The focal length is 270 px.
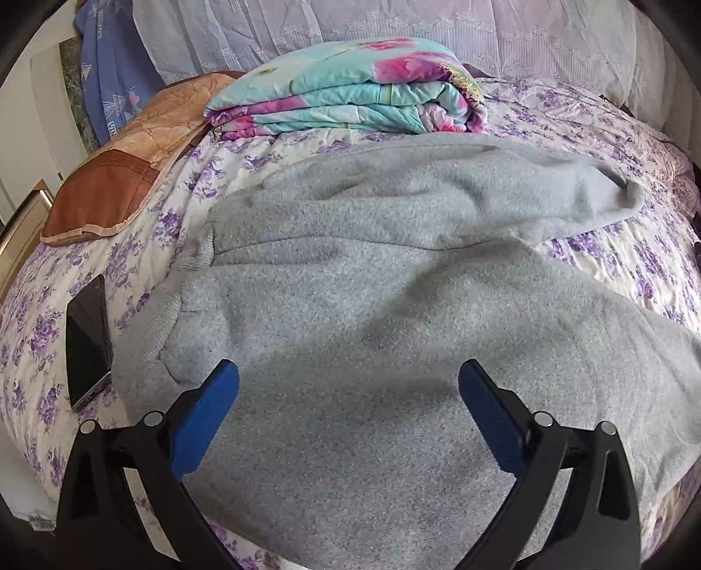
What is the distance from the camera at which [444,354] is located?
135 millimetres

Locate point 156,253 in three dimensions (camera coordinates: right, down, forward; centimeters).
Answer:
(-18.9, -3.4, 21.5)

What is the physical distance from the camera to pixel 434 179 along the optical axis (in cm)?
18.8

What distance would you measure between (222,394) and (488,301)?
150mm

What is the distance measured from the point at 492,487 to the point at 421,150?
269 millimetres

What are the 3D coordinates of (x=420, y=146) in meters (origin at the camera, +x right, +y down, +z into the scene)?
(0.071, -0.140, 0.233)

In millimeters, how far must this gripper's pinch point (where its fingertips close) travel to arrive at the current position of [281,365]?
37

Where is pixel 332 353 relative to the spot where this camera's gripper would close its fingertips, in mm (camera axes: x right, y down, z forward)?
(-8, 0, 10)

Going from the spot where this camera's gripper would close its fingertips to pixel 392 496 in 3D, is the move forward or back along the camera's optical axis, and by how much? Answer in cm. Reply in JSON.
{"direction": "back", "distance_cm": 3.5}

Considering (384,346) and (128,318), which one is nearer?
(384,346)

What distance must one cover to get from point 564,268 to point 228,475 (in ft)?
0.829

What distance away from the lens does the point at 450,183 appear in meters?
0.189

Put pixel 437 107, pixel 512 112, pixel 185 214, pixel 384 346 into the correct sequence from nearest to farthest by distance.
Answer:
pixel 384 346 → pixel 185 214 → pixel 437 107 → pixel 512 112

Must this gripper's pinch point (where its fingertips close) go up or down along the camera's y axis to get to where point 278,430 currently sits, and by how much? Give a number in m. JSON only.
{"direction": "down", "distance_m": 0.035}

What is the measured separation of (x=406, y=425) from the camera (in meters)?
0.115

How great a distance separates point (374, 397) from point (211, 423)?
7.7 centimetres

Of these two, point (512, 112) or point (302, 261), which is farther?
point (512, 112)

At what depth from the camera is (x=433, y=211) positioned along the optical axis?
172 mm

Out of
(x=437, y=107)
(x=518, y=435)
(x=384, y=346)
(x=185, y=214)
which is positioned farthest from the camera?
(x=437, y=107)

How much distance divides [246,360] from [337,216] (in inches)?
4.03

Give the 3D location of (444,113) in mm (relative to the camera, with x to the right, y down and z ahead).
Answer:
(129, -234, 290)

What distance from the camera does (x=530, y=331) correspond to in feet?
0.438

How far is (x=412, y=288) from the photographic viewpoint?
0.161m

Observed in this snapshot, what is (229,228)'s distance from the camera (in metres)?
0.162

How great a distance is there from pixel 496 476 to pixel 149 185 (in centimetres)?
48.1

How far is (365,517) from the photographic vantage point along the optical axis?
0.090 m
